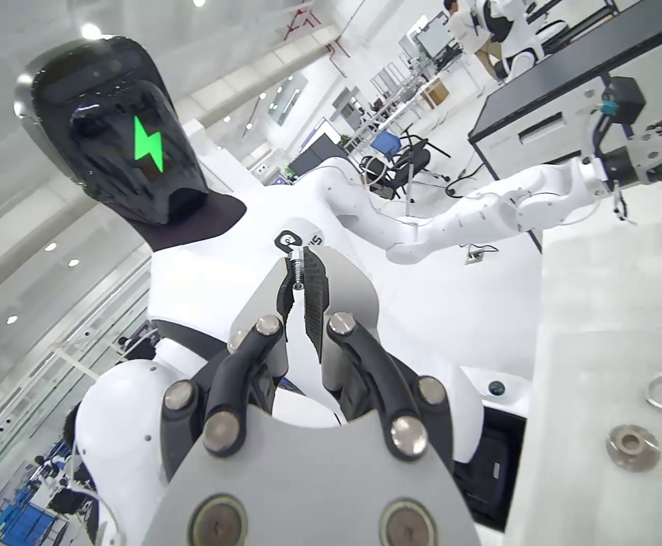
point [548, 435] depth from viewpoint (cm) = 33.0
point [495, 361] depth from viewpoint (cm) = 111.8
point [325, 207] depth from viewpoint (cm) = 38.0
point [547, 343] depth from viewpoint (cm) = 41.4
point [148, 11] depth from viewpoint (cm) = 247.7
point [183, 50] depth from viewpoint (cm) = 318.7
